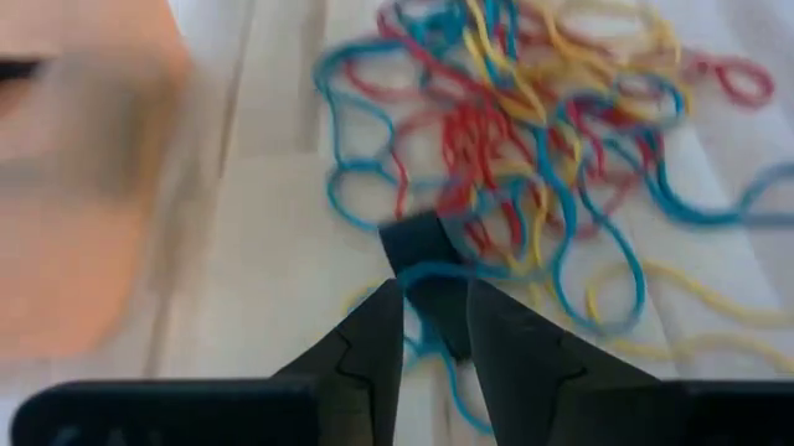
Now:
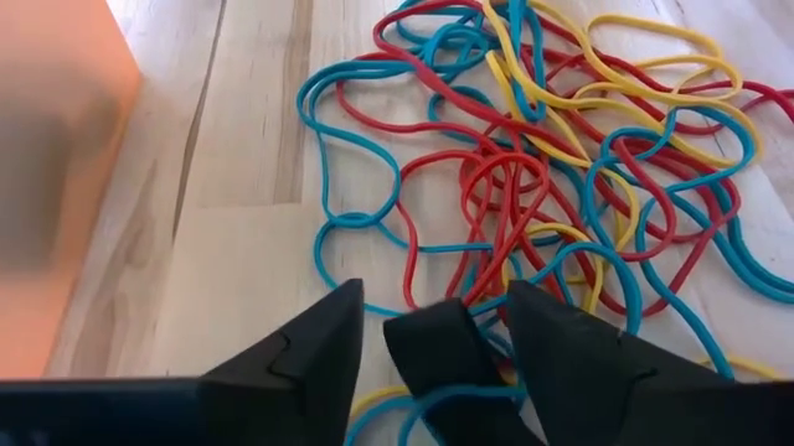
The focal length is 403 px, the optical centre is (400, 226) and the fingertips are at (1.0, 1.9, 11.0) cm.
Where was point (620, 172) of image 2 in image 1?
[572, 126]
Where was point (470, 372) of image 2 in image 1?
[440, 256]
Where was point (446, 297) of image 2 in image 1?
[426, 210]
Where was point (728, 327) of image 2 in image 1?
[647, 240]
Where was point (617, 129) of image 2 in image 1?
[572, 93]
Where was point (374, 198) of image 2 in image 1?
[374, 148]
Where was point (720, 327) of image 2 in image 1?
[640, 240]
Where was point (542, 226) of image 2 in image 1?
[503, 165]
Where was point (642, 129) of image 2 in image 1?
[591, 93]
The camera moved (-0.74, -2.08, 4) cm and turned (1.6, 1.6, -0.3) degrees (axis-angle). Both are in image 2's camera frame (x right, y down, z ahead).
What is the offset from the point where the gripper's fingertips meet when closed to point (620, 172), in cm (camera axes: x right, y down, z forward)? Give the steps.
Match in image 1: (572, 126)
Lens distortion: small
With the camera's turn undone = (572, 126) rotated by (-1.6, -1.6, 0.3) degrees = (558, 140)
Parallax in x = 558 - 620 = -62 px
Pixels from centre = 558 - 400 = 158 px
Depth = (focal length * move right - pixels from centre * move ahead) / parallax = (403 * (-0.74) - 158 * 4) / (-62) = (-298.22 - 632) / (-62) = -930.22 / (-62) = 15.0 cm
Right of the camera = (x - centre x) * depth / focal length = (620 - 400) * 15.0 / 403 = 8.2 cm
Down from the camera = (y - centre y) * depth / focal length = (172 - 226) * 15.0 / 403 = -2.0 cm
From the fingertips = (right, down, depth) - fingertips = (8.2, -2.0, 15.0) - (1.0, 1.9, 11.0) = (7.2, -3.9, 4.0) cm
Between the fingers? no
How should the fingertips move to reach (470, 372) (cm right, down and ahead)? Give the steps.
Match in image 1: (440, 256)
Lens distortion: small
With the camera's turn undone = (440, 256) rotated by (-1.6, -1.6, 0.3) degrees = (429, 267)
Parallax in y = 267 - 372 = -105 px
Pixels from centre = 267 - 226 = 41 px
Depth = (focal length * move down - pixels from centre * move ahead) / parallax = (403 * (-2.08) - 41 * 4) / (-105) = (-838.24 - 164) / (-105) = -1002.24 / (-105) = 9.5 cm
Right of the camera = (x - centre x) * depth / focal length = (470 - 400) * 9.5 / 403 = 1.7 cm
Down from the camera = (y - centre y) * depth / focal length = (372 - 226) * 9.5 / 403 = 3.4 cm
From the fingertips = (right, down, depth) - fingertips = (1.7, 3.4, 9.5) - (1.0, 1.9, 11.0) = (0.7, 1.5, -1.5) cm
Between the fingers? yes
